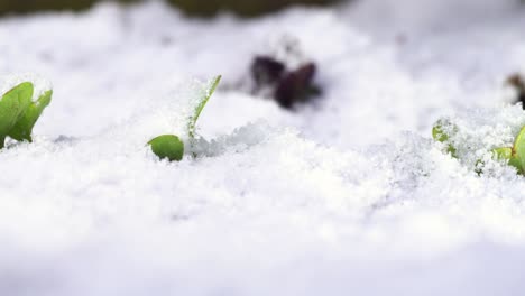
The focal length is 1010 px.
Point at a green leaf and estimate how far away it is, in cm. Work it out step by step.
Position in the image: (202, 104)
Edges: (187, 133), (219, 75)
Span in pixels = sqrt((219 - 187)^2 + (133 - 75)^2) = 66 px
Actual span ≈ 1.8 cm
Distance = focal length * actual span / span in pixels = 1010 * 1.8 / 66 = 27.5 cm
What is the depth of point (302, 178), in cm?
26.2
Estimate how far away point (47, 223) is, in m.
0.230
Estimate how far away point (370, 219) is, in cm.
24.8
